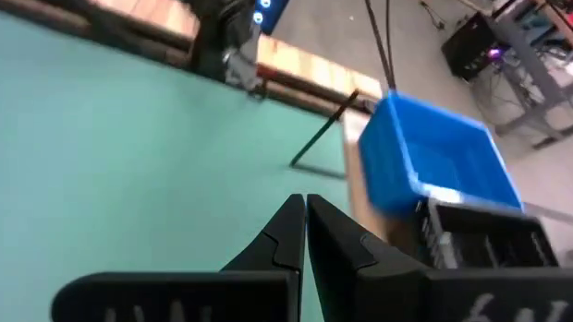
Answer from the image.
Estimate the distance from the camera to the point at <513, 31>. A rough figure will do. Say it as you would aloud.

three thousand one hundred twenty-two millimetres

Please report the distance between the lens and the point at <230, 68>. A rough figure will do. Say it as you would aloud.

four hundred ninety-three millimetres

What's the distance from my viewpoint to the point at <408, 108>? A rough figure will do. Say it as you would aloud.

three hundred twenty-eight millimetres

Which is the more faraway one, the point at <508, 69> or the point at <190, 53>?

the point at <508, 69>

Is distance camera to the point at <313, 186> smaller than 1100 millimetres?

yes

